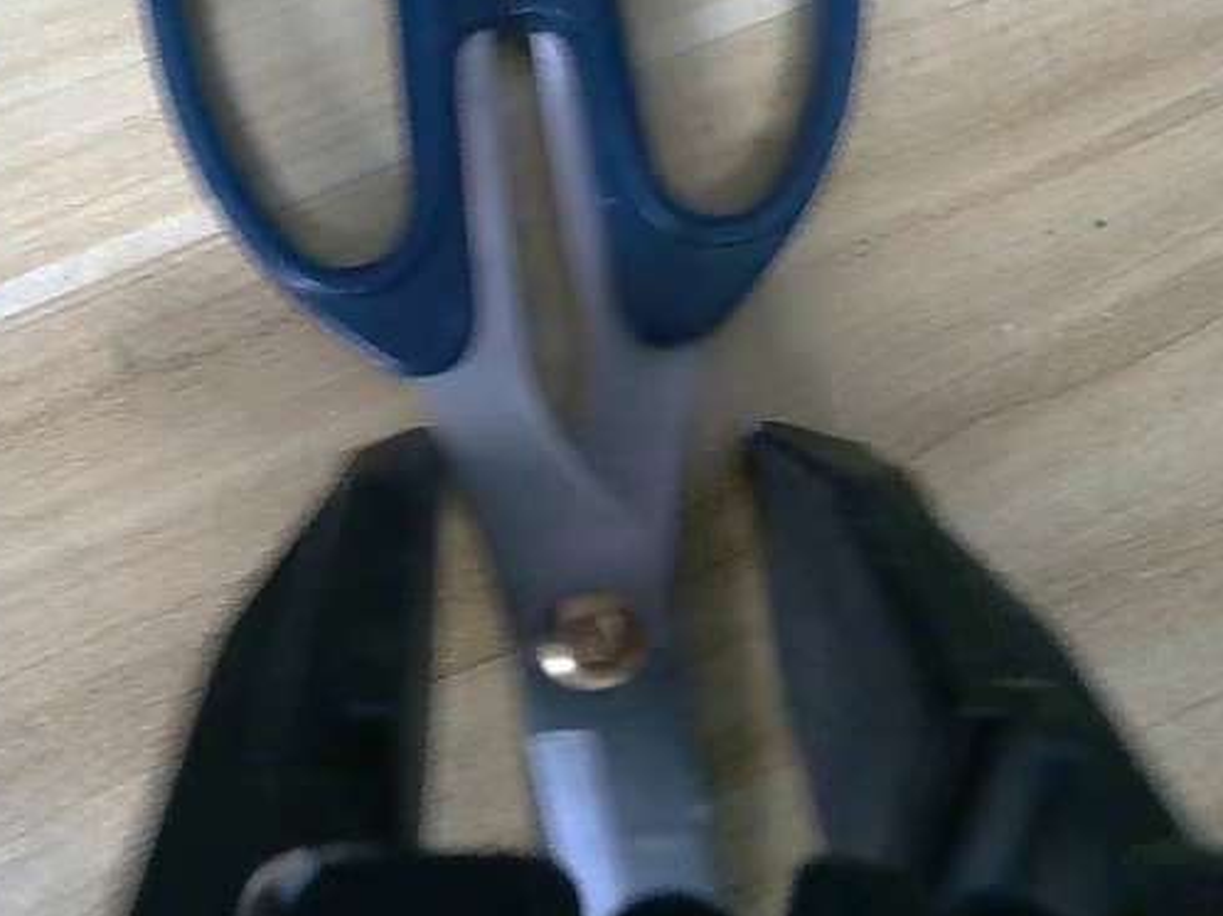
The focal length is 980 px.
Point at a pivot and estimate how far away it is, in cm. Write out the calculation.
Pixel: (586, 643)
Edges: (537, 642), (643, 642)
Apparent size = 643 − 537 = 106 px
Real size ≈ 1.1 cm
Distance = focal length × real size ÷ apparent size = 980 × 1.1 ÷ 106 = 10.2 cm
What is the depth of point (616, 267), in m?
0.105
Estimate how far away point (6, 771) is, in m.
0.107
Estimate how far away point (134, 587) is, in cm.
10.8
